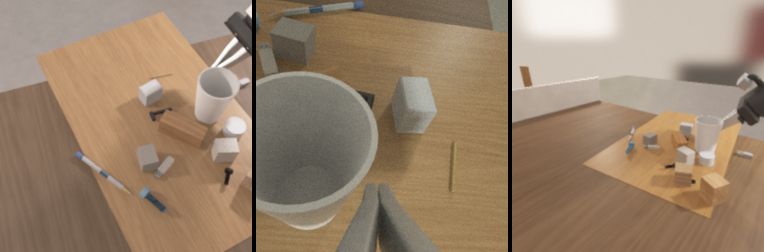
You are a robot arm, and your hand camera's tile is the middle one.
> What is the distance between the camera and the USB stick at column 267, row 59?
23.8 centimeters
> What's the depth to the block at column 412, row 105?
20.3 centimeters
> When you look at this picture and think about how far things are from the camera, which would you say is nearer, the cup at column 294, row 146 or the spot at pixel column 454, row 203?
The cup at column 294, row 146
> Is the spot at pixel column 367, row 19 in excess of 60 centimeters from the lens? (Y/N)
N
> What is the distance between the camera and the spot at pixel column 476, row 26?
36.0 centimeters
